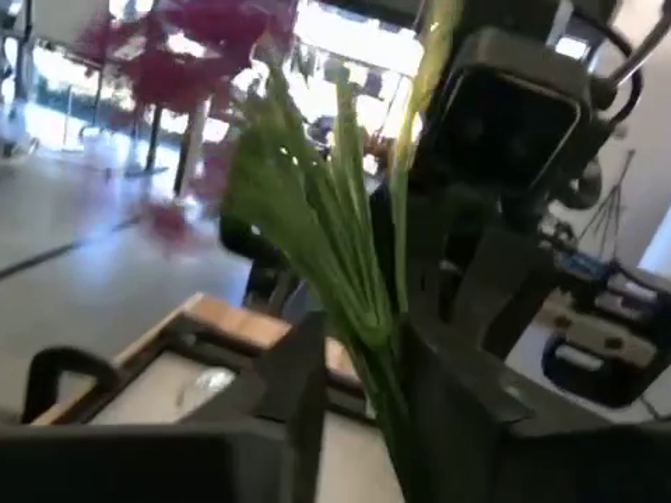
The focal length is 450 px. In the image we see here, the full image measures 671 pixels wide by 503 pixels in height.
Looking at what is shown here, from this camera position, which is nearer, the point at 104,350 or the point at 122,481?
the point at 122,481

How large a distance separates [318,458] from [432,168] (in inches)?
4.73

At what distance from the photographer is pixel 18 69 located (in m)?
3.960

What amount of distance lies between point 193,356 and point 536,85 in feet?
1.847

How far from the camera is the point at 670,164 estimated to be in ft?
13.995

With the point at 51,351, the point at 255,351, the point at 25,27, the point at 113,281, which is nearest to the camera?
the point at 51,351

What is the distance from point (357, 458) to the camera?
534mm

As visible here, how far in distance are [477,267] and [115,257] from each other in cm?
297.3

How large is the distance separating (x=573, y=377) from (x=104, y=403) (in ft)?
1.536

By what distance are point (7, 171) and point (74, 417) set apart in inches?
159.32

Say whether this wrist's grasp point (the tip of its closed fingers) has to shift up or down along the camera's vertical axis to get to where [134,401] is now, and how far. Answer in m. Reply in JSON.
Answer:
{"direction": "down", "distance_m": 0.150}

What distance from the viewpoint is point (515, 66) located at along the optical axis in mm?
151

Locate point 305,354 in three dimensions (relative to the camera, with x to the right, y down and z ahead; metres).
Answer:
(-0.005, 0.019, 0.082)

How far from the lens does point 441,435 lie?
80 mm

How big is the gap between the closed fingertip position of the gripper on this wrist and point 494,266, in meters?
0.074

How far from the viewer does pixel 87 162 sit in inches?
176.09

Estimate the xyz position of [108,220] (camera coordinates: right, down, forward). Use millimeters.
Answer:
(-1681, -233, 3292)

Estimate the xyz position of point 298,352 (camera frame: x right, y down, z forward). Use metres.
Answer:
(-0.007, 0.018, 0.082)

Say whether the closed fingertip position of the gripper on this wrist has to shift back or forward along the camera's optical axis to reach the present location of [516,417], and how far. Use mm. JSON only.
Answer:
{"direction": "back", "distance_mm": 50}

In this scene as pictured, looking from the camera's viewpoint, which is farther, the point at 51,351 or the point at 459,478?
the point at 51,351

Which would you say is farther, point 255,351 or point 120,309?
point 120,309

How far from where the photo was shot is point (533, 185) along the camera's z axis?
174 mm

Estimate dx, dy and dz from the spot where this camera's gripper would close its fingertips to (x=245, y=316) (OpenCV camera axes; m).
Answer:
(-0.158, 0.088, 0.641)

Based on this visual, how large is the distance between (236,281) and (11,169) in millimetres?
2279

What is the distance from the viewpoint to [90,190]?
12.372 feet

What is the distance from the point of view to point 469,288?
0.519 feet

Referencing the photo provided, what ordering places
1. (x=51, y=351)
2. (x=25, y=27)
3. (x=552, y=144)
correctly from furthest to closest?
(x=25, y=27), (x=51, y=351), (x=552, y=144)
